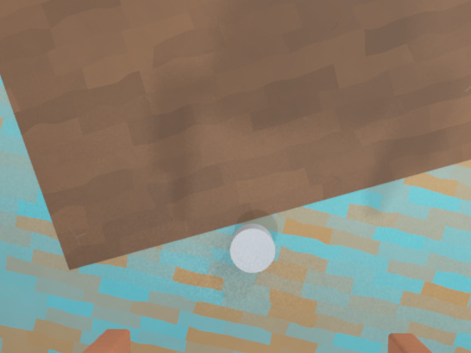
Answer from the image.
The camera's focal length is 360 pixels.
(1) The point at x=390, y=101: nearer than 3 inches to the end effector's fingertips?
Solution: Nope
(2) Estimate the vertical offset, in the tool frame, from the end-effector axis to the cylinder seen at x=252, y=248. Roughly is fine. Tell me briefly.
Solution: Go 1 inch up.
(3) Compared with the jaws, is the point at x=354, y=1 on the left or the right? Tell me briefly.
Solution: Right.
